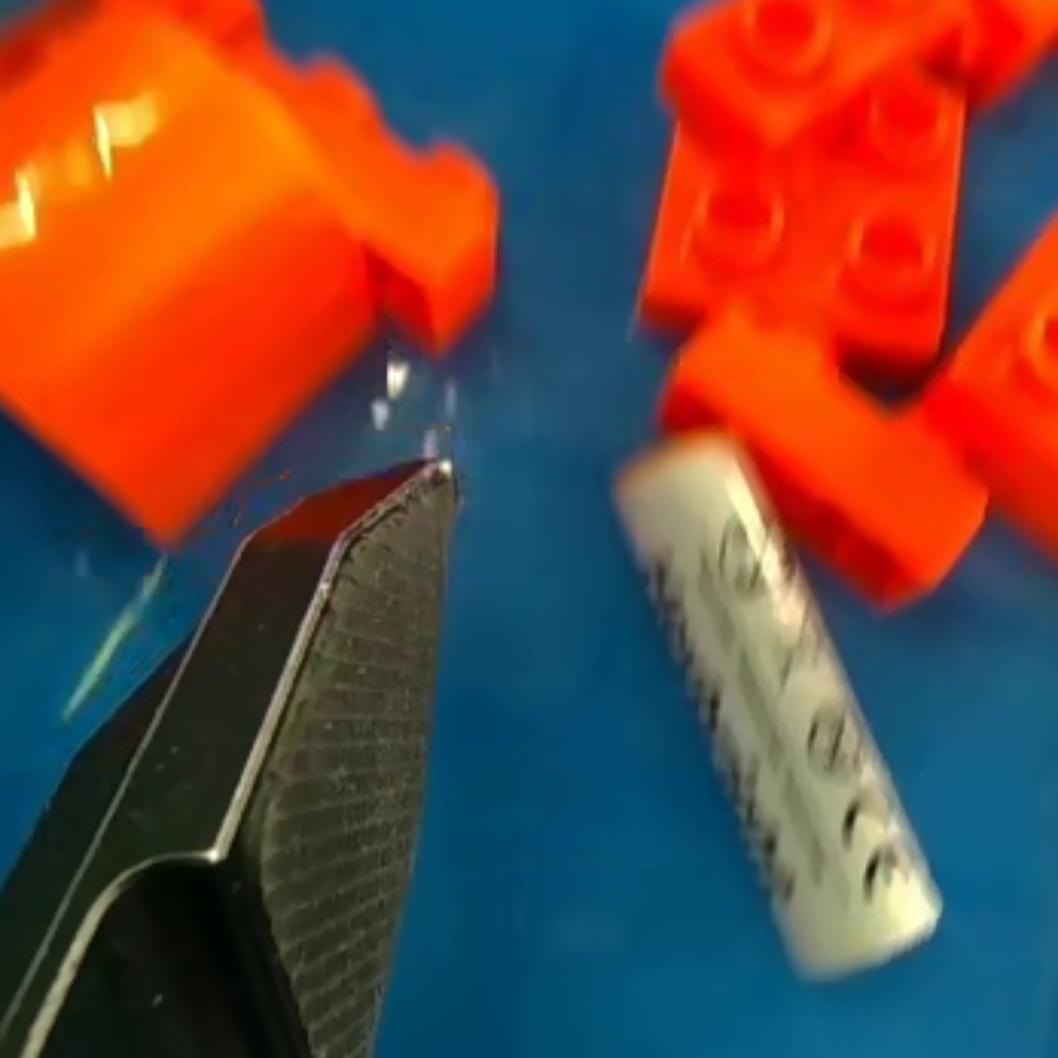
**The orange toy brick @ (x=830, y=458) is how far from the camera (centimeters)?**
11.6 centimeters

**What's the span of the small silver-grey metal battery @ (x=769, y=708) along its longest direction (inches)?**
2.0 inches

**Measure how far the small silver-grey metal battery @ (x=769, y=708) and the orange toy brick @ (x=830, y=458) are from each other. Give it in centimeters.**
2.5 centimeters

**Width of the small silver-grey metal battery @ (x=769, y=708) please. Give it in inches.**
0.5 inches

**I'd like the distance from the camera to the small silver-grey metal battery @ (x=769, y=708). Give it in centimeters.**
10.8 centimeters

